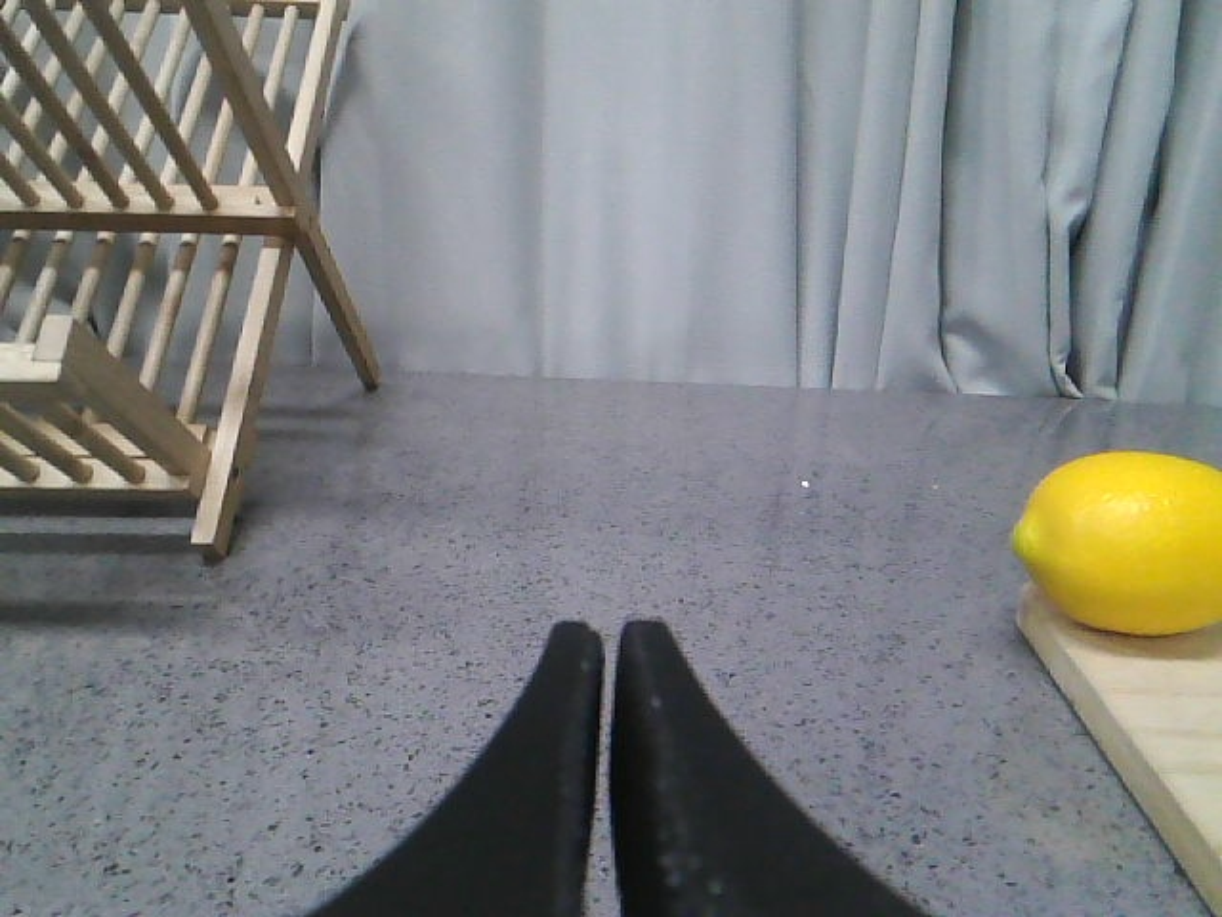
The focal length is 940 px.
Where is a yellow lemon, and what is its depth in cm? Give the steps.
Location: (1117, 533)
Opposite edges: (1116, 451), (1116, 631)
Size in pixels = 631 - 451 = 180 px
True size: about 6.1 cm
Distance from the camera = focal length * true size / size in pixels = 940 * 6.1 / 180 = 31.9 cm
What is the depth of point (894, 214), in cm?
65.7
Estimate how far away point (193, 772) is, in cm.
28.4
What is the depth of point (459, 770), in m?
0.287
